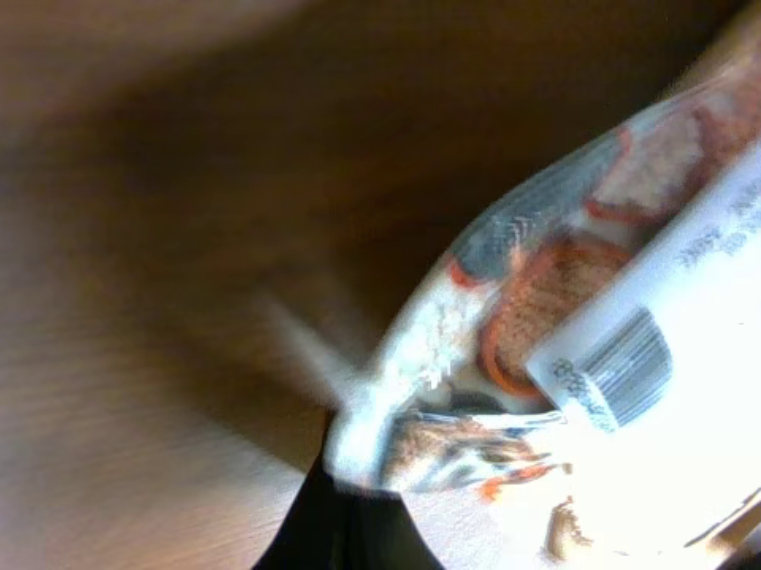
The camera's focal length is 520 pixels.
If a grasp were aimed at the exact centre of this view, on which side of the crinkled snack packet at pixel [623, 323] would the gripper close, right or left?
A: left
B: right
A

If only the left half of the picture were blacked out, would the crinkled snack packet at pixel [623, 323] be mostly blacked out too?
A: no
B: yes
A

